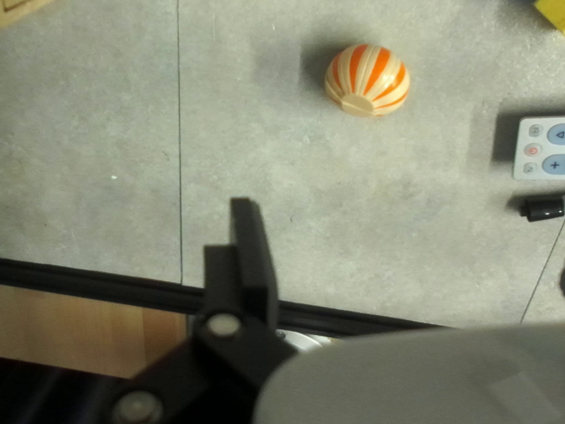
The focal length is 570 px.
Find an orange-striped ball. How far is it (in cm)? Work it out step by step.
Pixel: (368, 74)
Edge pixels: (326, 75), (409, 87)
Size in the image = √((409 − 326)² + (87 − 75)²) = 84 px
True size ≈ 5.4 cm
Distance = focal length × true size / size in the image = 570 × 5.4 / 84 = 36.6 cm
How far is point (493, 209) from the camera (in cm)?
44.4
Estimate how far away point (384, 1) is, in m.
0.38
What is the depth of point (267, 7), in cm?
39.6
